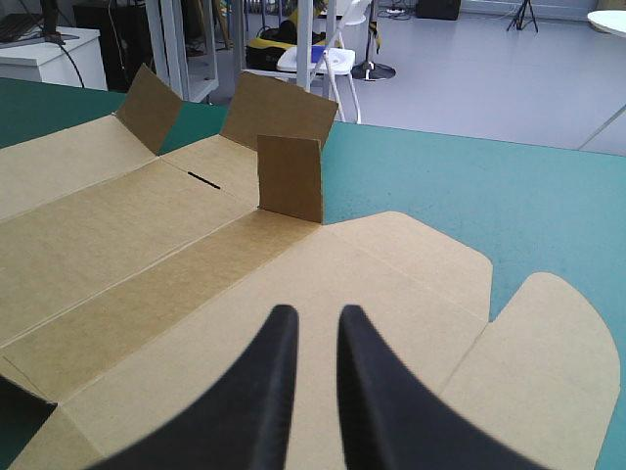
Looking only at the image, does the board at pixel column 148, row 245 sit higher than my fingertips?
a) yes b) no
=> a)
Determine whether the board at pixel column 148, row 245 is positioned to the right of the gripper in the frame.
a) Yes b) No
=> b)
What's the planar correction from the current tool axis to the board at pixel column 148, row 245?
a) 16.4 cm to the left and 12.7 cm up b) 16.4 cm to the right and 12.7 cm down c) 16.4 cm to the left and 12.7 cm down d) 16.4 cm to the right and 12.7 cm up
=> c)
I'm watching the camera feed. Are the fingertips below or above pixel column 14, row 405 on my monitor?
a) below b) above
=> b)
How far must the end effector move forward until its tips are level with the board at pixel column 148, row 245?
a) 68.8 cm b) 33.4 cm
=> b)
